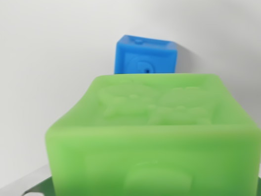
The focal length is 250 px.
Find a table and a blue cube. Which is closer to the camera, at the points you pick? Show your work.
Table: at (54, 24), depth ~ 26.2 cm
Blue cube: at (145, 55), depth ~ 22.0 cm
Comparison: 22.0 < 26.2
Answer: blue cube
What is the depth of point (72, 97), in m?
0.284
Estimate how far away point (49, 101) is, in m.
0.286
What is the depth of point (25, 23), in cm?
26.2
